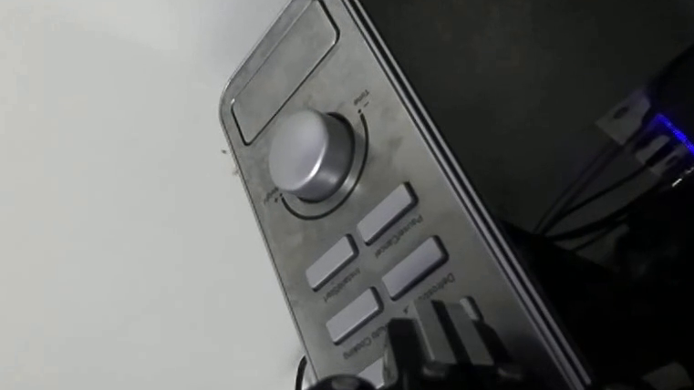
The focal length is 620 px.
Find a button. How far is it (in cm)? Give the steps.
Position in the image: (415, 267)
Edges: (387, 289), (441, 246)
Span in pixels = sqrt((441 - 387)^2 + (289 - 246)^2) = 69 px
Real span: about 2.2 cm
Distance from the camera = focal length * real span / span in pixels = 620 * 2.2 / 69 = 19.8 cm
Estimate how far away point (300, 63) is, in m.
0.24
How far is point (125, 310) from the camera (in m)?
0.43
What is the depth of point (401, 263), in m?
0.19
